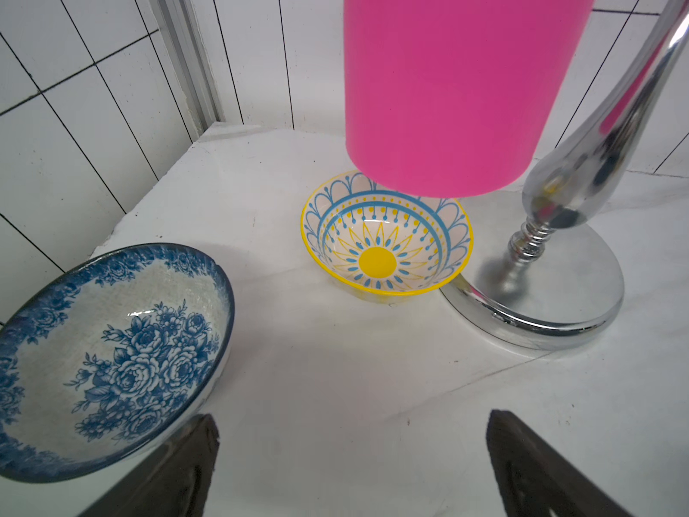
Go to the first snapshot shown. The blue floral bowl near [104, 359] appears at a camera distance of 0.18m.
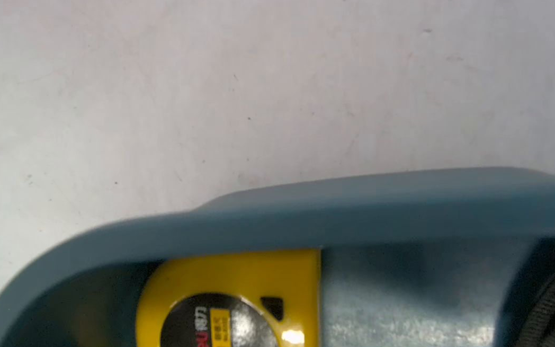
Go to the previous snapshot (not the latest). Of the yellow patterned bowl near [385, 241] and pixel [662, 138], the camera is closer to the yellow patterned bowl near [385, 241].
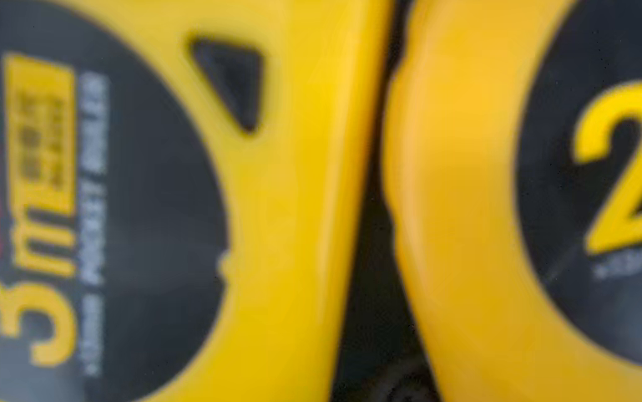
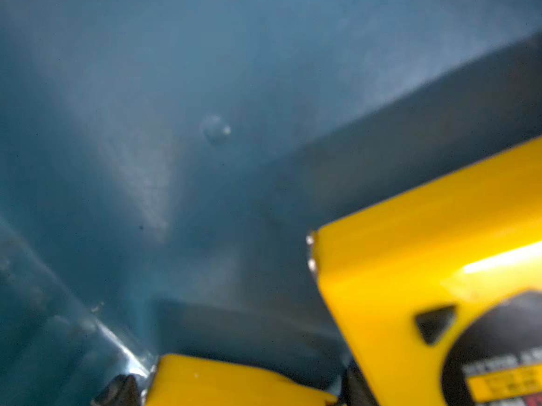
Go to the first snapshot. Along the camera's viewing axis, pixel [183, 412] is 0.14m out.
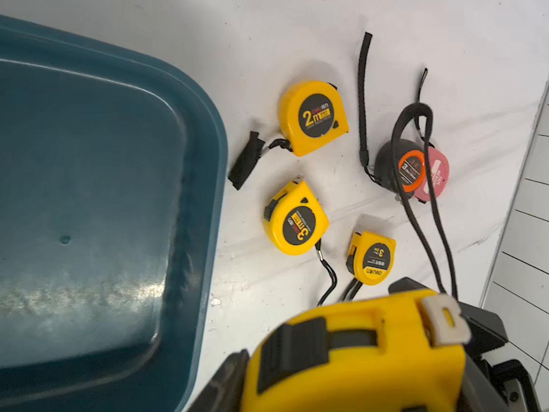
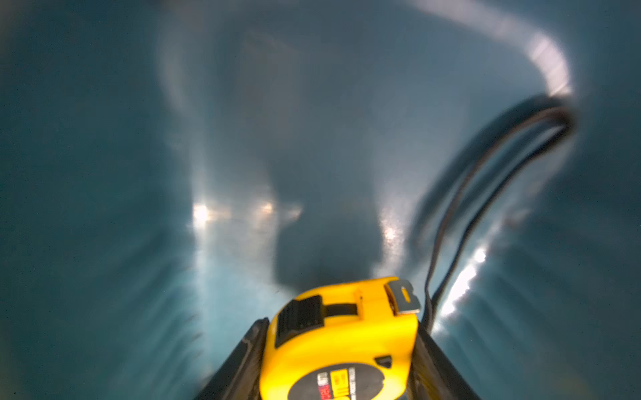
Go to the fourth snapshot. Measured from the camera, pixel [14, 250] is 0.07m away.
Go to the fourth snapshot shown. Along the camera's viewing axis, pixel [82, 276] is 0.08m out.
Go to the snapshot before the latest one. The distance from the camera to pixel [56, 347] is 0.28m.
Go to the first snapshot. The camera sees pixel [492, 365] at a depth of 0.20m.
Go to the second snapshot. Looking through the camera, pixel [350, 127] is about 0.10m away.
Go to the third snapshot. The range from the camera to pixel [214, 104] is 0.05m.
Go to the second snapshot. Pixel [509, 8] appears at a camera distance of 0.09m.
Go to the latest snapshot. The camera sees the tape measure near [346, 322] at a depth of 0.07m.
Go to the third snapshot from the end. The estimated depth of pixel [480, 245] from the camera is 0.05m.
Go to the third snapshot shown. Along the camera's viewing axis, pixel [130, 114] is 0.05m out.
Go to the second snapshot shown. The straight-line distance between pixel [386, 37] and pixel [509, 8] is 0.03m.
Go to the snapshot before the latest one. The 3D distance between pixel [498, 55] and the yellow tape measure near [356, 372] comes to 0.49m.
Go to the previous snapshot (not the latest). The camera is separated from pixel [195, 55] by 0.25m.
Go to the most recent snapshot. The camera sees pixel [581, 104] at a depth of 0.08m.
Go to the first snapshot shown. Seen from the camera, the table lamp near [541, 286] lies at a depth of 0.23m.
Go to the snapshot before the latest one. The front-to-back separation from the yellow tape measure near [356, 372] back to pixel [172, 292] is 0.22m.
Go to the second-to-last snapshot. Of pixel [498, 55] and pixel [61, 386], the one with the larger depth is pixel [498, 55].
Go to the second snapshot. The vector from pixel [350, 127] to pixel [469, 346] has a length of 0.07m.
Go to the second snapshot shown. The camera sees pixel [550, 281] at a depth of 0.11m.
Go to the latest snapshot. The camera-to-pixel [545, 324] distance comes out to 0.09m.
